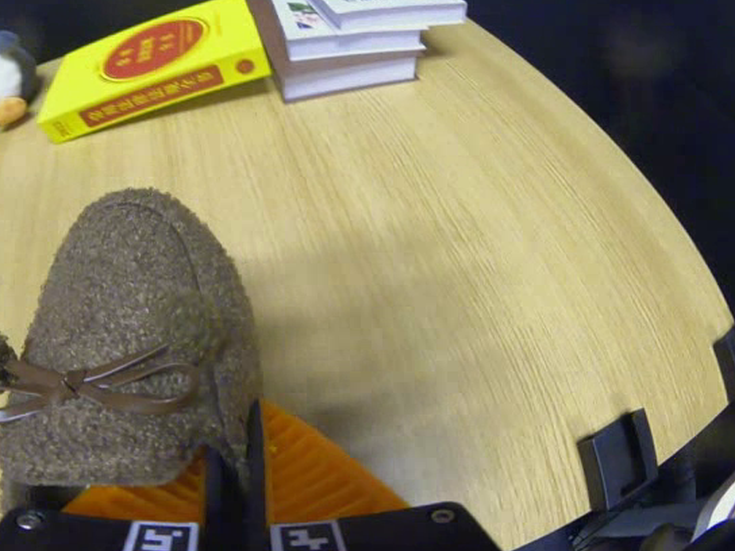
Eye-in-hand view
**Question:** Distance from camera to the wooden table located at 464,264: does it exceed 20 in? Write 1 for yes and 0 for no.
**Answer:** 0

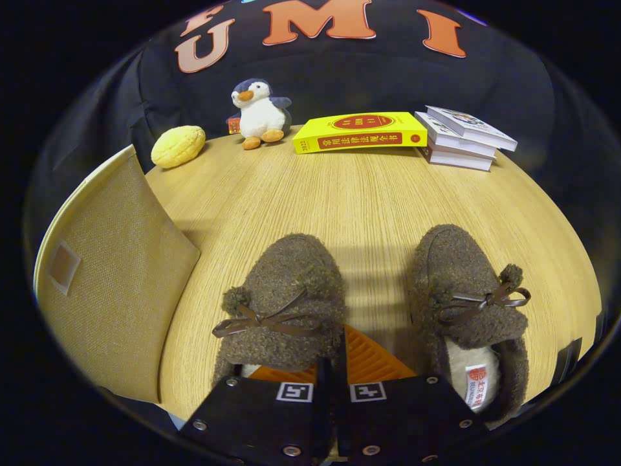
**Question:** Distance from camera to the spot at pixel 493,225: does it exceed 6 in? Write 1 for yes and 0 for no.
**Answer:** 1

